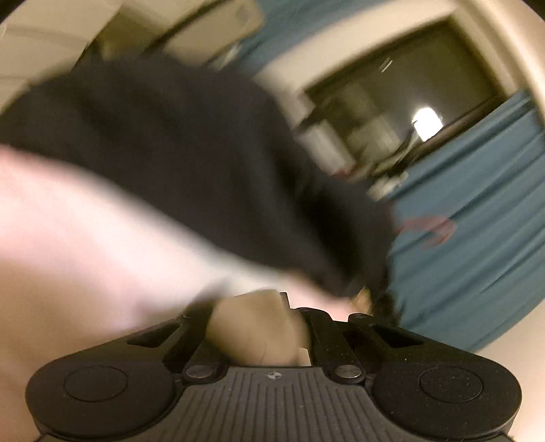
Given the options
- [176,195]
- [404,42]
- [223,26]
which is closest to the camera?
[176,195]

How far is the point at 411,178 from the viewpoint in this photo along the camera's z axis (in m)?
1.224

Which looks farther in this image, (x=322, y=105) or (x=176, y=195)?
(x=322, y=105)

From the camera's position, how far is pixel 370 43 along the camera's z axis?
124.7 cm

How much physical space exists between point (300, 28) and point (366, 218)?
1680 mm

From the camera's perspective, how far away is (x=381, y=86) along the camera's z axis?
1.372m

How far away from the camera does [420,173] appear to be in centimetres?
120.9

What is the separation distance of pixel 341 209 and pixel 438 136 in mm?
1589

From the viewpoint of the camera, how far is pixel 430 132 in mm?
1371

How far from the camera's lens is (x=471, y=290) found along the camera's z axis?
1331 mm

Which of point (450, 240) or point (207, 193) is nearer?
point (207, 193)

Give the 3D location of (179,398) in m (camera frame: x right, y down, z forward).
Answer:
(-0.024, 0.040, 0.049)

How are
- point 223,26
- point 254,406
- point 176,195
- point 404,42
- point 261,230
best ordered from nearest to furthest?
point 254,406, point 176,195, point 261,230, point 223,26, point 404,42

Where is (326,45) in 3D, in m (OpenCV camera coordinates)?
(0.327, -1.234, 1.297)

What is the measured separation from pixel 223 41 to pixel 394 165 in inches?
34.90

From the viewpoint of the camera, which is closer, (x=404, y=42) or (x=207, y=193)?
(x=207, y=193)

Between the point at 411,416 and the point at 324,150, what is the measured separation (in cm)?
149.3

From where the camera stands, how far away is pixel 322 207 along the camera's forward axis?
8.43 inches

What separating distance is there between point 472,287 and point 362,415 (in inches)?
73.84

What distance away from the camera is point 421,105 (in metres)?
1.352

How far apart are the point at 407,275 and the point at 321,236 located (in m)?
1.389

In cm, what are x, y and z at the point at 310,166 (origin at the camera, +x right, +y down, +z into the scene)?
(2.7, -5.3, 19.7)

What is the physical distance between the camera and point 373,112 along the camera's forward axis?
1424 mm
